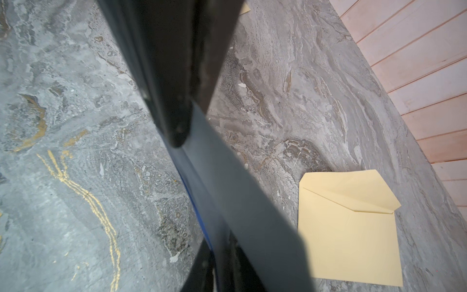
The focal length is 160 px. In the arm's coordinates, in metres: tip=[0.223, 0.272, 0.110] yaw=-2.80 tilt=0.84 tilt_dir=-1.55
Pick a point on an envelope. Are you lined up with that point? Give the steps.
Envelope: at (347, 203)
Going straight down, the gripper lands at: (195, 220)
Gap right in the image ≈ 0.254 m
Gap up in the image ≈ 0.019 m
Image right, in the arm's axes = (cos(yaw), sin(yaw)) = (cos(-2.80), sin(-2.80)) = (-0.942, -0.335)
Image up, in the arm's axes = (-sin(yaw), cos(yaw)) = (0.335, -0.942)
Move = gap right × image right + gap up × image up = 0.254 × (-0.942, -0.335) + 0.019 × (0.335, -0.942) = (-0.233, -0.103) m
Target = tip + move = (0.223, 0.272) + (-0.233, -0.103) = (-0.010, 0.169) m
Distance to move = √((-0.233)² + (-0.103)²) = 0.255 m
Lined up (within 0.02 m)? 0.255 ≥ 0.02, so no
